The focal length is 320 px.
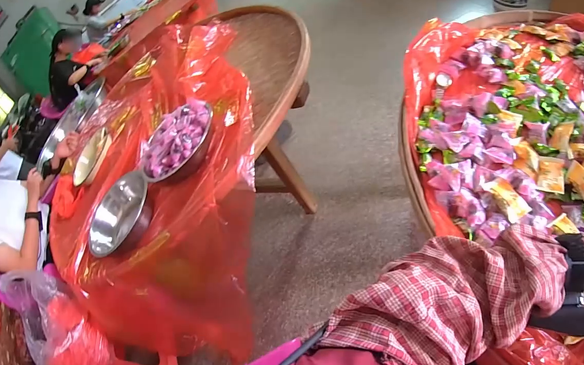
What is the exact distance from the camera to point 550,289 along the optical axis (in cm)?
16.1

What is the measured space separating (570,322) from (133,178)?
0.848 metres

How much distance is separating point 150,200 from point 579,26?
1112mm

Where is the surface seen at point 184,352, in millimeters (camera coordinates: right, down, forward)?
(-440, 592, 1012)

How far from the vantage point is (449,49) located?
0.504m

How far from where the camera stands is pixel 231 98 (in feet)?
2.566

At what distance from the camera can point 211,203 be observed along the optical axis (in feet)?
1.830

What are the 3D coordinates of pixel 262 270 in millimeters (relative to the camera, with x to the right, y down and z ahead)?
(-119, 323, 1163)

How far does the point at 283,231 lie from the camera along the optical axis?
1.226 metres

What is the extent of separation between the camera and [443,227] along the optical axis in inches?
13.97

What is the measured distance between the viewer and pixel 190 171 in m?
0.678

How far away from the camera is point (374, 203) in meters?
1.133

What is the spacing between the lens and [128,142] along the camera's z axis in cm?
89.3

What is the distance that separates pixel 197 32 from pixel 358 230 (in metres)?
0.907

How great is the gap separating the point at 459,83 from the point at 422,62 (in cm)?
8.8

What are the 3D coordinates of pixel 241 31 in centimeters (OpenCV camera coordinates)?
(-21.1, -53.9, 104.3)
